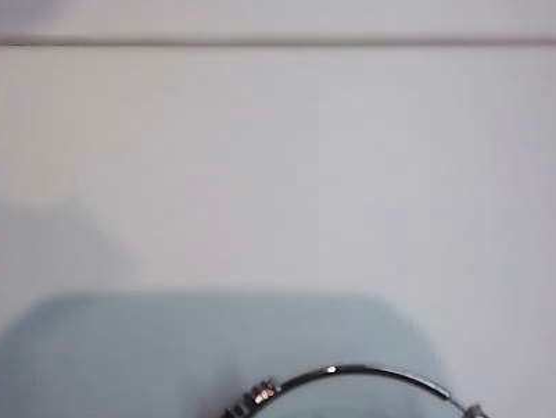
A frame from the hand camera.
**Question:** What depth would a depth sensor at the camera report for the point at <230, 165> (centimetres)? Roughly is fine.
**Answer:** 12

**Question:** Tell me the distance from the viewpoint to the point at <64, 13>. (in centimetres) Roughly is fine.
**Answer:** 13

**Question:** What's the z-distance of the point at <121, 171> from the camera (centimetres)? Roughly is fine.
**Answer:** 12

**Question:** How long would a straight line from the point at <139, 142> to the point at <230, 165> be (centimetres)? Roughly is fine.
**Answer:** 2

**Question:** Could you work out the distance between the point at <442, 399> and the point at <121, 171> (centimetres)? Roughly is fine.
**Answer:** 7

